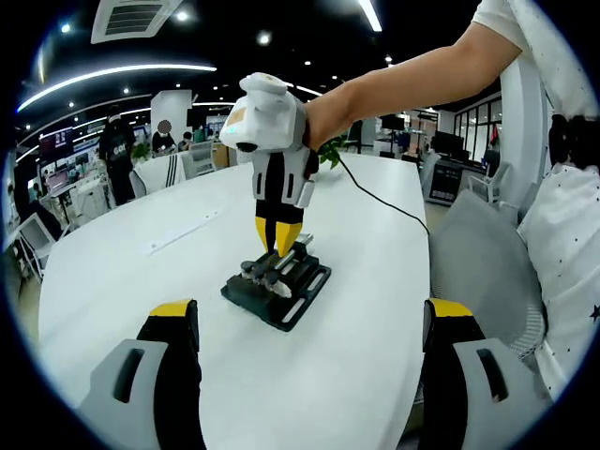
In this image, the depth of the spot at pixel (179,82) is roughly 381.9 cm.
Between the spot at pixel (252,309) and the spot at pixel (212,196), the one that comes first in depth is the spot at pixel (252,309).
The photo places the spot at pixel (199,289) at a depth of 29.7 cm.
